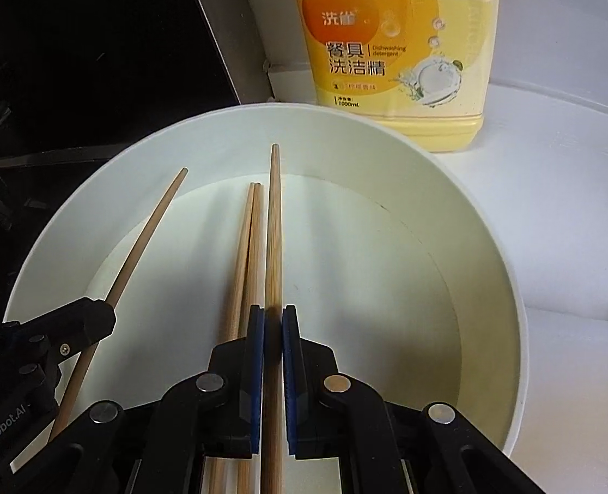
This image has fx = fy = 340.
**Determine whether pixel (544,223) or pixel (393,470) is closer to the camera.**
pixel (393,470)

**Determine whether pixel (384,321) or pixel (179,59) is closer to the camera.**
pixel (384,321)

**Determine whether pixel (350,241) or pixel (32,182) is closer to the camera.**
pixel (350,241)

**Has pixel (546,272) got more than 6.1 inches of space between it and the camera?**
yes

